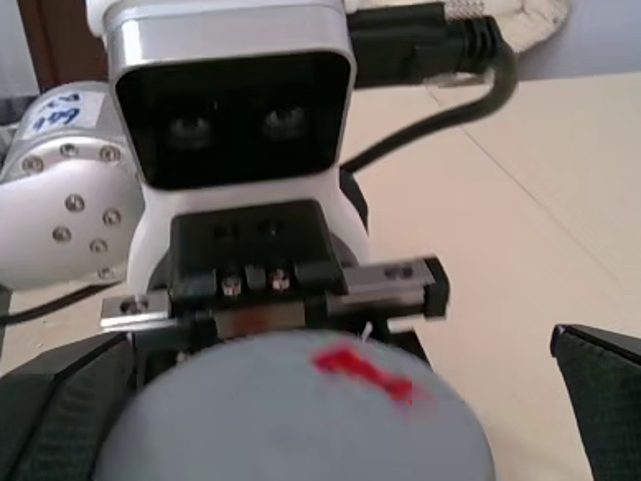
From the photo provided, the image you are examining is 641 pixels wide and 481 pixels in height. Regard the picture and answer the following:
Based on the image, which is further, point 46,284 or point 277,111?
point 46,284

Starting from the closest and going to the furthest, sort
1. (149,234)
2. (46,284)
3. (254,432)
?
(254,432) < (149,234) < (46,284)

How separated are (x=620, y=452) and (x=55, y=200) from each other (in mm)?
174

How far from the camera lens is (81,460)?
74mm

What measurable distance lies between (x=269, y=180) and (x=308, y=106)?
0.98 inches

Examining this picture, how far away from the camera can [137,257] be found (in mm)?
161

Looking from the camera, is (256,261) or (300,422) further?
(256,261)

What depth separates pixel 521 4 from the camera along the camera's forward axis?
1.111 metres

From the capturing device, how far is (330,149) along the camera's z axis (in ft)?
0.459

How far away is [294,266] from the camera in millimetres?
134

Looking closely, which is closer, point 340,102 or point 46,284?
point 340,102

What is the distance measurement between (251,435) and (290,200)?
82 millimetres

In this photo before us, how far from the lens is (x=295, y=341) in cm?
9.2

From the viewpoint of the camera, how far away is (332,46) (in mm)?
111

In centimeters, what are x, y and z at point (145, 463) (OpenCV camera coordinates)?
(-2.1, 2.7, 7.7)

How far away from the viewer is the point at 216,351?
91mm

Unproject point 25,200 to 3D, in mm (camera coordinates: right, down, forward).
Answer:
(-92, -13, 202)

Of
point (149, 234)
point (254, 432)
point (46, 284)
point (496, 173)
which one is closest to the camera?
point (254, 432)

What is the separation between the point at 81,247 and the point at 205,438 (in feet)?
0.496

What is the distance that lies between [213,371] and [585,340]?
2.11 inches

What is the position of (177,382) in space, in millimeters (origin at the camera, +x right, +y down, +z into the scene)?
(-19, 19, 86)

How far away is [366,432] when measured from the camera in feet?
0.251
